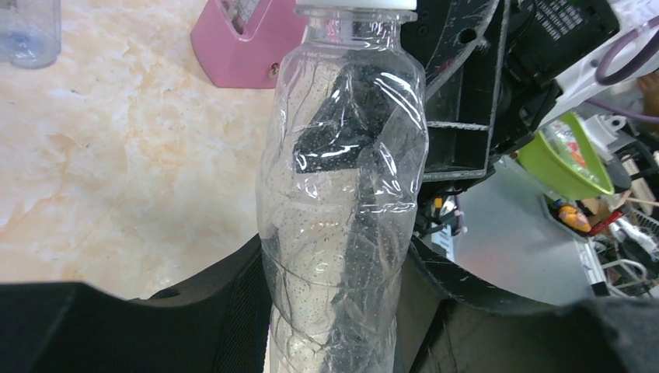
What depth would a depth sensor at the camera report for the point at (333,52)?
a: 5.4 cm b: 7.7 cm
b
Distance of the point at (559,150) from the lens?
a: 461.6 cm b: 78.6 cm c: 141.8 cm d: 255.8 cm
b
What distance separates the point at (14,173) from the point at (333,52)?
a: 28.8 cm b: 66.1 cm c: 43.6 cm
a
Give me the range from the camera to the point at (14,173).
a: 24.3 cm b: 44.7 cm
a
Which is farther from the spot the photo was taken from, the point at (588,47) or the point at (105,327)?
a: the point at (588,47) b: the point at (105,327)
a
